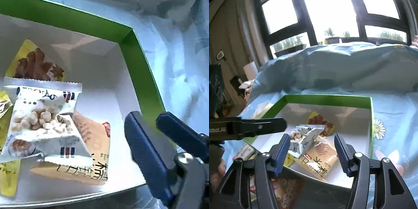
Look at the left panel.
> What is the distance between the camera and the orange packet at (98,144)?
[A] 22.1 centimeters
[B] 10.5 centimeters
A
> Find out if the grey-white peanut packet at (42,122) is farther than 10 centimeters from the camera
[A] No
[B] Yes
B
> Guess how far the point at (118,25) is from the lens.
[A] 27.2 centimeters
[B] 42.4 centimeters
A
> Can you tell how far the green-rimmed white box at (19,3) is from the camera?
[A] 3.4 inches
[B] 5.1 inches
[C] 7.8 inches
C
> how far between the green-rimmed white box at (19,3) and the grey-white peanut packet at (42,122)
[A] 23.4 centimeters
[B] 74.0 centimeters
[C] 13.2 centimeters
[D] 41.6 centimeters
C
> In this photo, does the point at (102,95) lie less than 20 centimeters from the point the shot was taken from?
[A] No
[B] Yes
A
